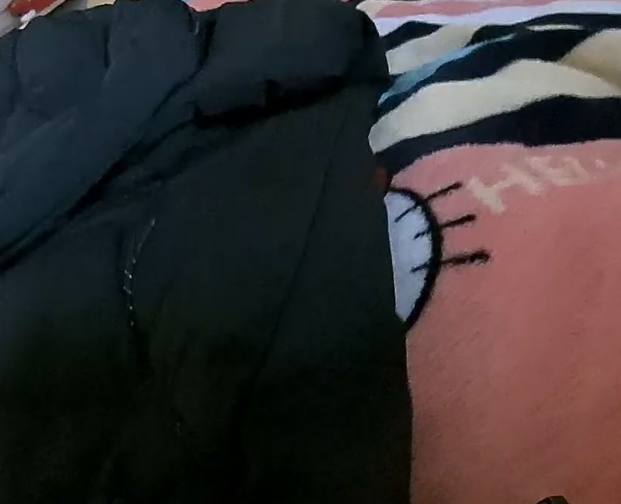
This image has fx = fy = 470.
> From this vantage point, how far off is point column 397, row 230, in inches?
It's roughly 6.5 in from the lens.
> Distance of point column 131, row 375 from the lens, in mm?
Point column 131, row 375 sits about 136 mm away.
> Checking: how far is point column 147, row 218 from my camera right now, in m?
About 0.196 m from the camera.
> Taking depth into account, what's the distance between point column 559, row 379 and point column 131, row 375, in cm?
Roughly 12.5 cm.
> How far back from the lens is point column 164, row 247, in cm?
I'd say 17.3 cm.
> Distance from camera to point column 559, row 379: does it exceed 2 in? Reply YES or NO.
YES
